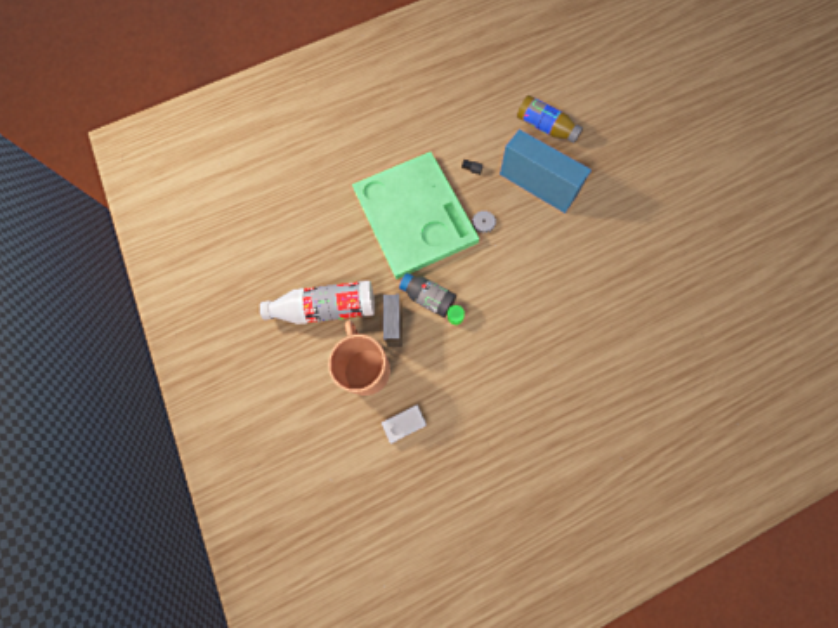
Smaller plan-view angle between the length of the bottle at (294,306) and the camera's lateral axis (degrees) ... 6 degrees
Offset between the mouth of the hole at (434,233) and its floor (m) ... 0.008 m
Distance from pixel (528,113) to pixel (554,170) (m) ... 0.167 m
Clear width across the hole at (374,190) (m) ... 0.040 m
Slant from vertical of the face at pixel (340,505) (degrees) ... 90 degrees
